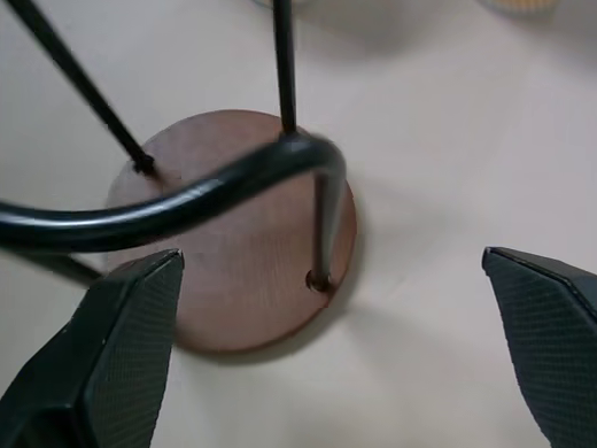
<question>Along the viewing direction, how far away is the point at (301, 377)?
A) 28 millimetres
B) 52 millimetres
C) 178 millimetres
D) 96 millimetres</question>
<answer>C)</answer>
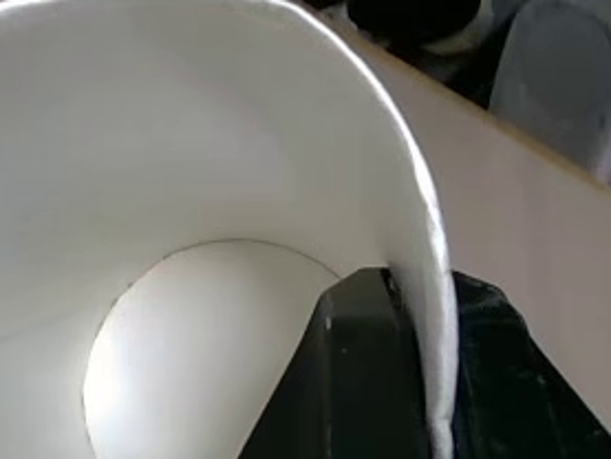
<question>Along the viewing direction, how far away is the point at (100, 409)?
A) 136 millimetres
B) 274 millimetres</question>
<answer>A)</answer>
